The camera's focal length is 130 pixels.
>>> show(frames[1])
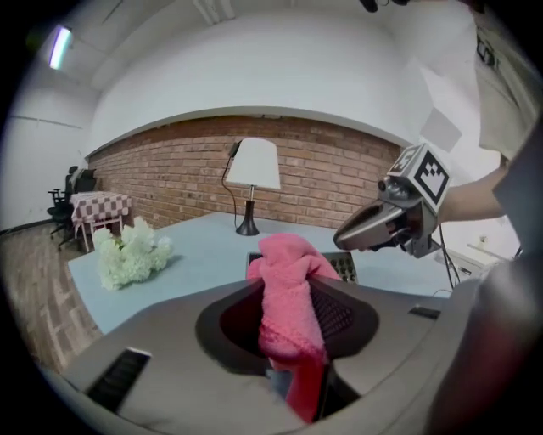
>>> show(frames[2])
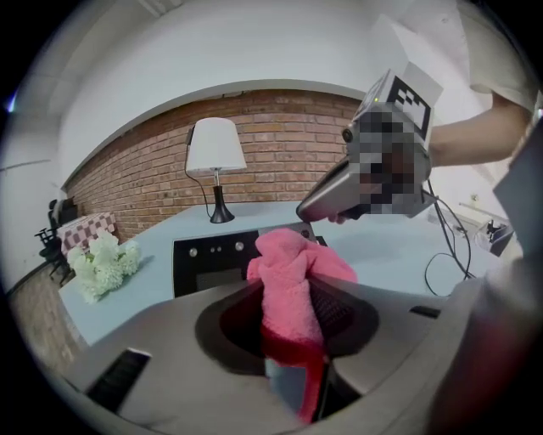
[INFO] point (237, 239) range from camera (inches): 4.6
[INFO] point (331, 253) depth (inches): 4.9
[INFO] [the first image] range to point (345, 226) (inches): 7.7
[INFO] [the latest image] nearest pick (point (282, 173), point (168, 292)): point (168, 292)
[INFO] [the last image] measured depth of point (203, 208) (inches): 26.0
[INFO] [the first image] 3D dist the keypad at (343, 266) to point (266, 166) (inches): 15.0
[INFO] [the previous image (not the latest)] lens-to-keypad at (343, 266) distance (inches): 6.2
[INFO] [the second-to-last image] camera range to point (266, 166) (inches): 16.7
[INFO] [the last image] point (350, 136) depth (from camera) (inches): 5.0
